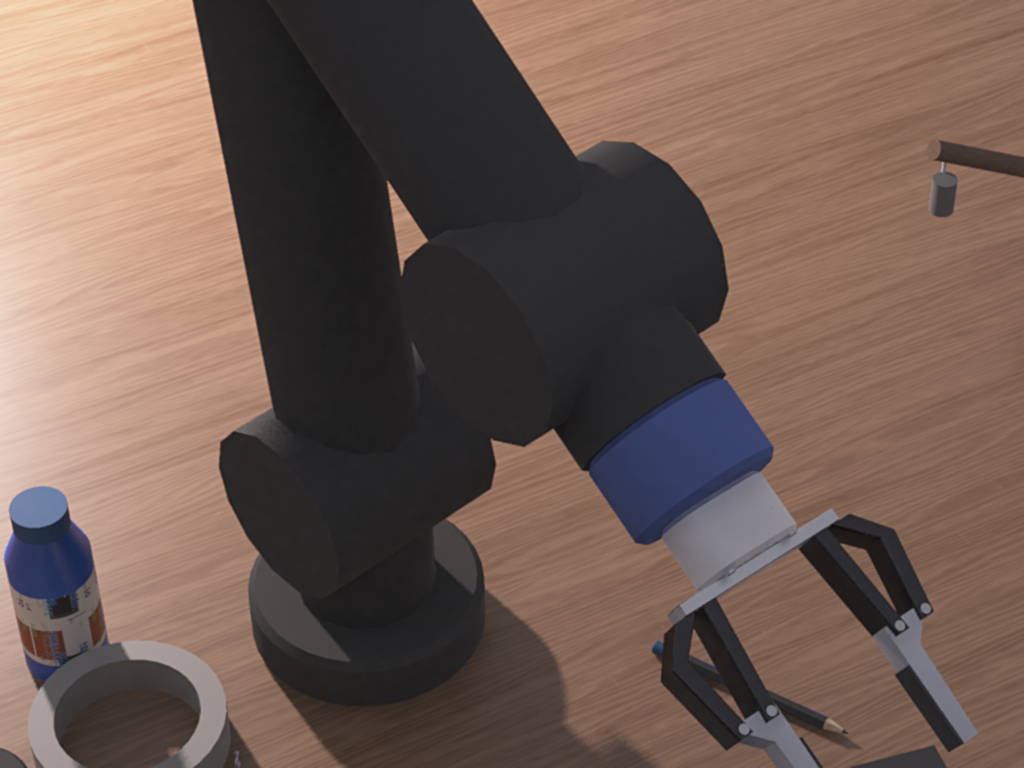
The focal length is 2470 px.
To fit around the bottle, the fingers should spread 0.04 m.
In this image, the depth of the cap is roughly 1.34 m.
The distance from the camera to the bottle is 1.27 m.
